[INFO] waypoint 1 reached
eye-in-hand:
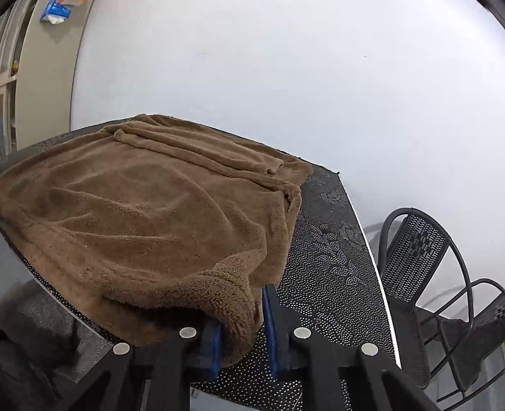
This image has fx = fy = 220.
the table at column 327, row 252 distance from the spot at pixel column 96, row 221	29.1 centimetres
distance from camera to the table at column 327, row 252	28.7 centimetres
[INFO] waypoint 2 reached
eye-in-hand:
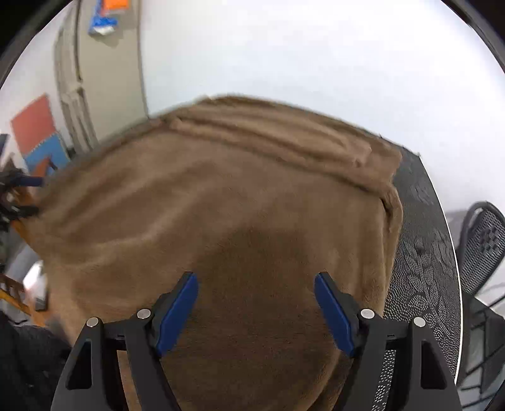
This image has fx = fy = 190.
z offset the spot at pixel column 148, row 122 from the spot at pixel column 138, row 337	24.7 centimetres
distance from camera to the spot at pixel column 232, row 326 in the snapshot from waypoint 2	11.2 centimetres
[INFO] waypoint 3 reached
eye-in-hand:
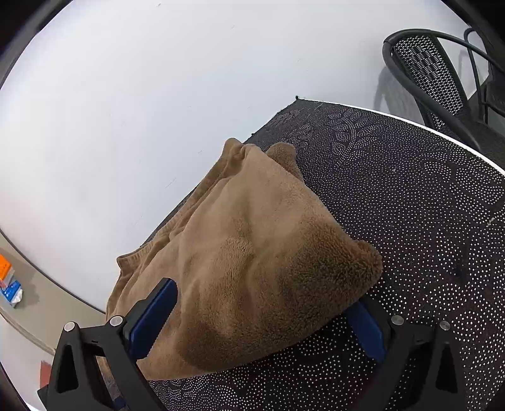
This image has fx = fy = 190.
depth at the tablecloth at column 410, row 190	11.8 centimetres
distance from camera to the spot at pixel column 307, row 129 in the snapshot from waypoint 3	29.3 centimetres
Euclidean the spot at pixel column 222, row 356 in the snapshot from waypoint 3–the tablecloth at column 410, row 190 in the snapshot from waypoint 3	18.0 centimetres
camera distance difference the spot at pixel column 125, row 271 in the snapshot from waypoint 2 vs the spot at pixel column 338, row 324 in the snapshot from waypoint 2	5.7 centimetres
